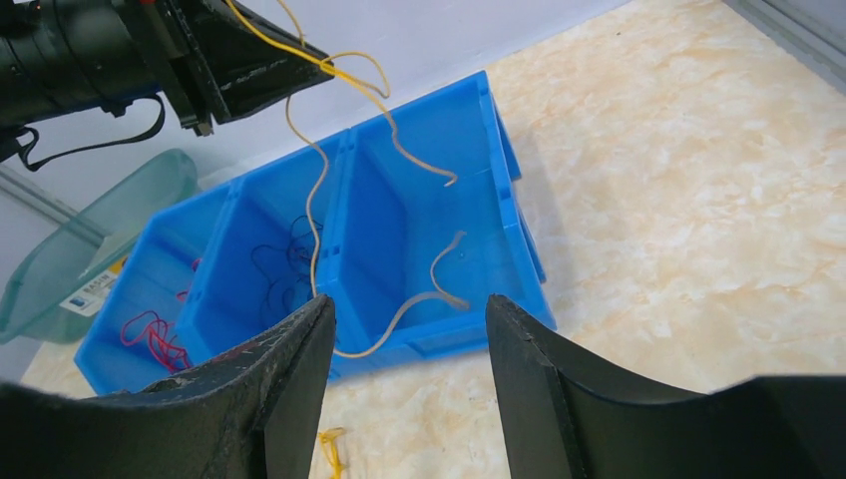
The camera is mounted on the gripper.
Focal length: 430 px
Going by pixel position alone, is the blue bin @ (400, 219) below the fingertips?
no
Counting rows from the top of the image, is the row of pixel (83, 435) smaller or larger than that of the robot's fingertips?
larger
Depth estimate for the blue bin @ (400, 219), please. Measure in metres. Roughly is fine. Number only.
0.49
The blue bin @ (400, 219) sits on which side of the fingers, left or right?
left
